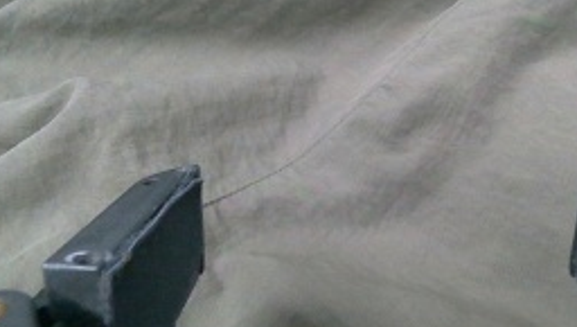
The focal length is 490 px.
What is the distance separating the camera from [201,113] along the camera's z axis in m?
0.193

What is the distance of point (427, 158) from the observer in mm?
164

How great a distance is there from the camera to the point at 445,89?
17.9cm

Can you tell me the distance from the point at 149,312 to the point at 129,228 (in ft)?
0.043

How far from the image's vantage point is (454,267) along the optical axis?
13.9 cm

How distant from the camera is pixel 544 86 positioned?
0.561 feet

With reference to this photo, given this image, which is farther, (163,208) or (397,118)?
(397,118)

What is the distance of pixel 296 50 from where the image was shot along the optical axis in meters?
0.208

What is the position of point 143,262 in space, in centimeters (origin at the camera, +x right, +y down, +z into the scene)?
(-2.1, 1.4, 7.4)

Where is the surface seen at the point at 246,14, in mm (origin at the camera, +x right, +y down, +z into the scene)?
(-17, -64, 211)

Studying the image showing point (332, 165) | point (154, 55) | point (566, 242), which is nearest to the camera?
point (566, 242)

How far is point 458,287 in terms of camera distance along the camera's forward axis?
0.442ft

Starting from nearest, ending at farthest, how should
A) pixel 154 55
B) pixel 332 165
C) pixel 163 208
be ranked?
pixel 163 208 → pixel 332 165 → pixel 154 55

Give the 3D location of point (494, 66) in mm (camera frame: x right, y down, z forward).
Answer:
(78, -37, 178)

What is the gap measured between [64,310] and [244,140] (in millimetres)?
125

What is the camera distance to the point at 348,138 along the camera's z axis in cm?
17.4

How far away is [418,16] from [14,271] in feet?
0.586

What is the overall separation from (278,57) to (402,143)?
69 millimetres

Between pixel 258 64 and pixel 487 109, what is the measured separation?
0.094 metres

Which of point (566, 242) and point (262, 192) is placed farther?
point (262, 192)

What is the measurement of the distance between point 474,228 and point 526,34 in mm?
86

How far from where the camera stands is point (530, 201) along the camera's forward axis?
0.145 m

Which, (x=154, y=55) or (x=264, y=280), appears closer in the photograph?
(x=264, y=280)
